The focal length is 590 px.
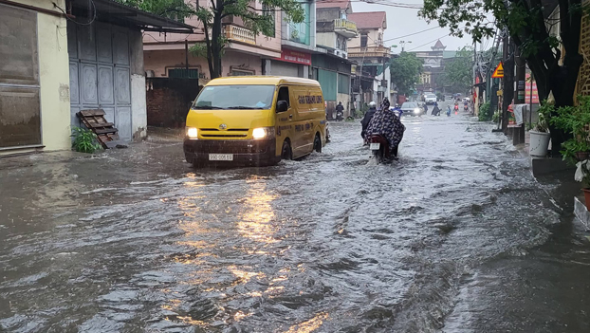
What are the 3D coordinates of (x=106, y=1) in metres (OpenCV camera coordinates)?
(-4.85, -4.25, 15.02)

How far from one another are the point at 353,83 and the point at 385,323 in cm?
5064

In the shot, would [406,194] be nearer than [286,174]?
Yes

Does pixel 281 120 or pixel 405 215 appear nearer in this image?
pixel 405 215

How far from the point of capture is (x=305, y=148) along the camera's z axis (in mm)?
14265

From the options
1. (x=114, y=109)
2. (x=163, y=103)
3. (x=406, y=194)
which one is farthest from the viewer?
(x=163, y=103)

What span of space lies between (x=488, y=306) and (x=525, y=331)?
1.50 ft

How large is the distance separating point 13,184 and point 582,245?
871cm

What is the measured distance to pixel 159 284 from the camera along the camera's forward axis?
4690mm

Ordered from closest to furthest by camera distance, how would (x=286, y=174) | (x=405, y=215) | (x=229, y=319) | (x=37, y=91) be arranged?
(x=229, y=319)
(x=405, y=215)
(x=286, y=174)
(x=37, y=91)

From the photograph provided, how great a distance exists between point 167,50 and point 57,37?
12.9 metres

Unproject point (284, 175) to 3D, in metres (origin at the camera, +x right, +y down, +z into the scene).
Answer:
(-0.21, 0.16, 11.24)

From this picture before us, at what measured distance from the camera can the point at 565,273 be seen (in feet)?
16.2

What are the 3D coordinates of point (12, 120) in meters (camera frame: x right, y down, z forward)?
(-6.27, -1.01, 12.98)

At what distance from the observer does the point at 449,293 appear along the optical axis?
4533mm

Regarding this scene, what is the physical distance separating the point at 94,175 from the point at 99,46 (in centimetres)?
735

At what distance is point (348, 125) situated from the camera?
35.9 metres

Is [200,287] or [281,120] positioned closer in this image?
[200,287]

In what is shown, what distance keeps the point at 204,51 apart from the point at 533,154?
15756 mm

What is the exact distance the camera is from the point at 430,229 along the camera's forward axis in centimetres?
681

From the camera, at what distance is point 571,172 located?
34.5ft

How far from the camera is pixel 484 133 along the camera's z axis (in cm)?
2569

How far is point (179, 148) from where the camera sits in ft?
58.8
